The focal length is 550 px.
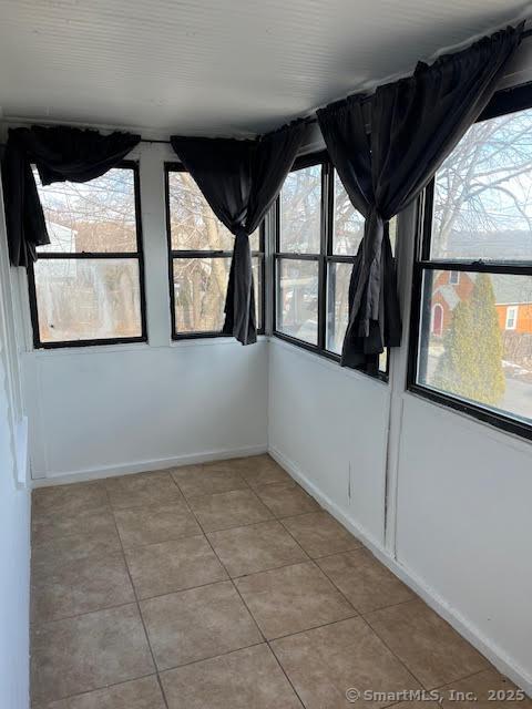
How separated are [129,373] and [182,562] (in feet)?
4.84

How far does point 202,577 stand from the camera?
2781mm

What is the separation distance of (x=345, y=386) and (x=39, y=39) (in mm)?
2184

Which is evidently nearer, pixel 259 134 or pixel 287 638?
pixel 287 638

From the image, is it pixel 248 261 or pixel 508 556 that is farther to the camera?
pixel 248 261

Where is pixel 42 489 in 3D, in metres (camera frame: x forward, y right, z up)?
(3.74, -1.53, -0.92)

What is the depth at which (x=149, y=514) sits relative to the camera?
342cm

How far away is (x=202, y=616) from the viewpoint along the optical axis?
2498 millimetres

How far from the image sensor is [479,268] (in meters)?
2.15

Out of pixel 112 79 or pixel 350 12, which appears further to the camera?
pixel 112 79

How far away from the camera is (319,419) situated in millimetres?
3500

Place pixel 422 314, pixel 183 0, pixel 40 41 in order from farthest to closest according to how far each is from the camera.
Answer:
pixel 422 314 > pixel 40 41 > pixel 183 0

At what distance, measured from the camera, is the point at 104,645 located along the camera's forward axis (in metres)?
2.32

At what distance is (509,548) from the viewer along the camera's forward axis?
2078mm

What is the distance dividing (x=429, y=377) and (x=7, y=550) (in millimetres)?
1831

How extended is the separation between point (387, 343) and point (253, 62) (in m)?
1.35

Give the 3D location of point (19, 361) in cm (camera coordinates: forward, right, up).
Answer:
(350, -158, -5)

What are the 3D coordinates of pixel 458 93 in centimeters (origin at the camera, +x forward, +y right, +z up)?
(202, 71, 97)

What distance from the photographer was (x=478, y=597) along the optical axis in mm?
2246

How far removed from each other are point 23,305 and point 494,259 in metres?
2.82

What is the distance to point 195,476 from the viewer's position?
3.97m

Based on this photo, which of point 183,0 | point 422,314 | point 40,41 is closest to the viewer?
point 183,0

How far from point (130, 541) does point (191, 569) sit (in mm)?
472
